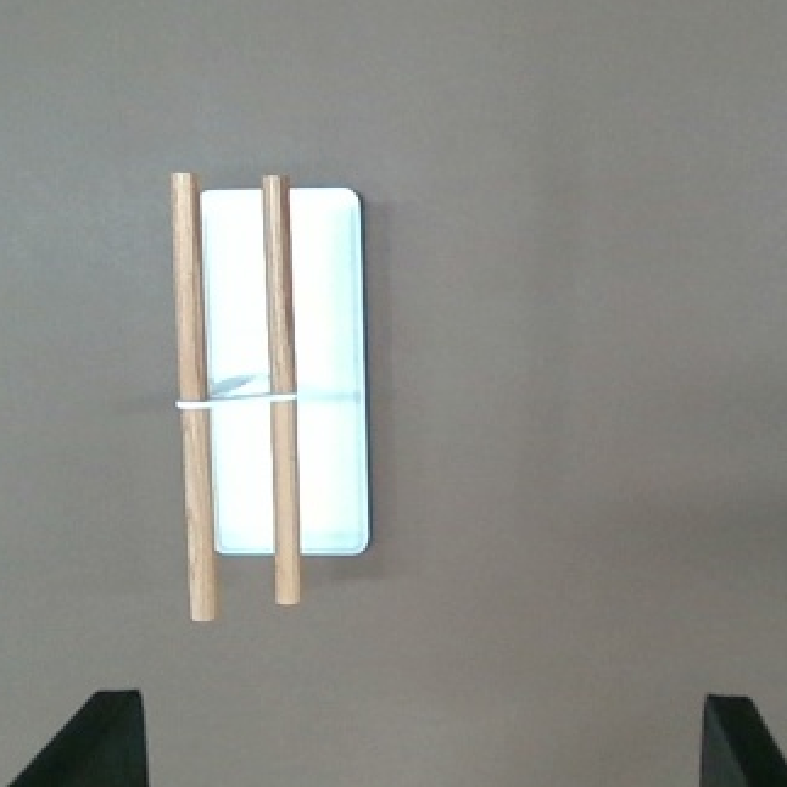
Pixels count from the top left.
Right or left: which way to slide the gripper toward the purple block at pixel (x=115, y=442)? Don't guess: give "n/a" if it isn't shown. n/a
